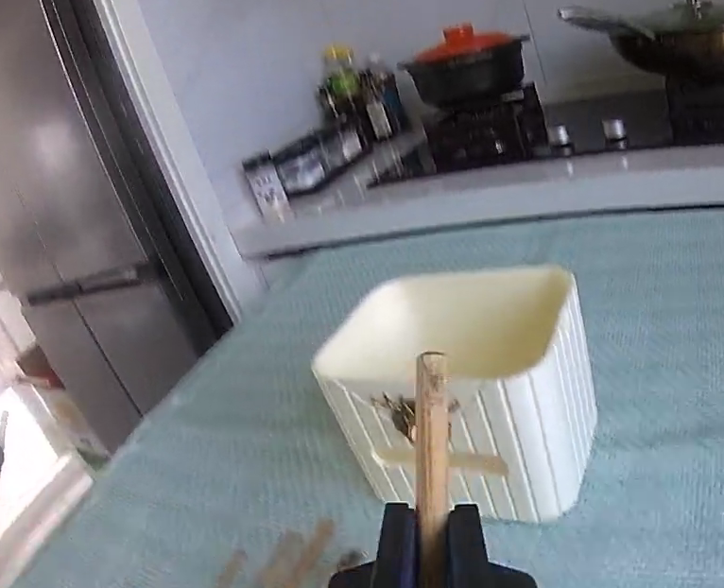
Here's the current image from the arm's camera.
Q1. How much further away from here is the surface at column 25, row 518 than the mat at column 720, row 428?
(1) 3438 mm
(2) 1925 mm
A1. 2

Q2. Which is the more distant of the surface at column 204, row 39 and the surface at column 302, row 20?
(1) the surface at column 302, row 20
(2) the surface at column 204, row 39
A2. 1

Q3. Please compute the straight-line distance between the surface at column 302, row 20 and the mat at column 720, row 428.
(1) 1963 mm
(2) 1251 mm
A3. 2

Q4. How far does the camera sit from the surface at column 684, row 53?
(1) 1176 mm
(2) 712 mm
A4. 2

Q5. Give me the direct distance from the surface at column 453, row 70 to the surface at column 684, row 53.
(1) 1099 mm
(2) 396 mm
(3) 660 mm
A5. 2

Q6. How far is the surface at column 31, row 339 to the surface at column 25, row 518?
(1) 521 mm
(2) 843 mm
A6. 2

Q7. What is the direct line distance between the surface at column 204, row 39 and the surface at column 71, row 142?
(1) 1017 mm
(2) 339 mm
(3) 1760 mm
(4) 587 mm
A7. 2

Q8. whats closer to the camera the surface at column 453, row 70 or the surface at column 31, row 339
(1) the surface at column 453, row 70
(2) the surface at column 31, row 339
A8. 1

